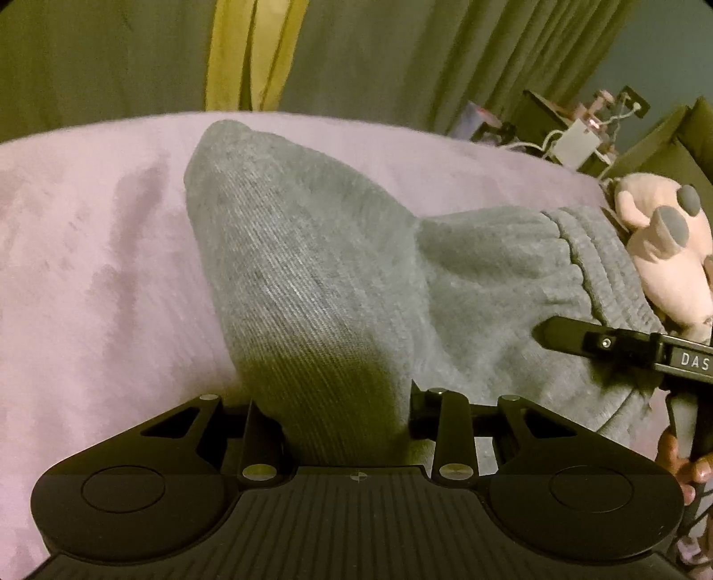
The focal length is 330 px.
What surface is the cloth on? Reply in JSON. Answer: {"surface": "bed with a pale pink cover"}
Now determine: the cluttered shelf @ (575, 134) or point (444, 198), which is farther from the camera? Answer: The cluttered shelf @ (575, 134).
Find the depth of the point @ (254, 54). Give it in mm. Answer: About 752 mm.
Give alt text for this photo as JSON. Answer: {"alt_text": "A black gripper holds a grey knit garment over a pale pink bed, with a plush toy at the right."}
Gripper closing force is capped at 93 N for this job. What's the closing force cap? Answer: The closing force cap is 93 N.
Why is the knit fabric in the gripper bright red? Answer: The knit fabric in the gripper is grey, not bright red.
